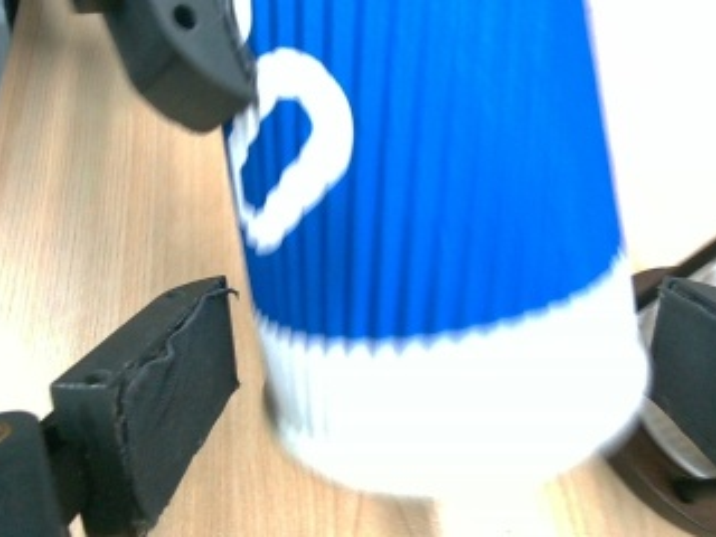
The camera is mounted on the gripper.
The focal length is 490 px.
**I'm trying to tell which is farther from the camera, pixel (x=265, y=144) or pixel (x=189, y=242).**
pixel (x=189, y=242)

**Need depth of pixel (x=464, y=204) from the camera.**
61 millimeters

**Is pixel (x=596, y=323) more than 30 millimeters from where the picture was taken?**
yes

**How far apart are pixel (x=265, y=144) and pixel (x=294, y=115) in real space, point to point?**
7 millimeters

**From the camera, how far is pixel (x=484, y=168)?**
60 millimeters

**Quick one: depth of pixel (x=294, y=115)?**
64 millimeters

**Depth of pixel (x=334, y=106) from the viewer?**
60 millimeters

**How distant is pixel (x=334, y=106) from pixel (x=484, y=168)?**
20 millimeters

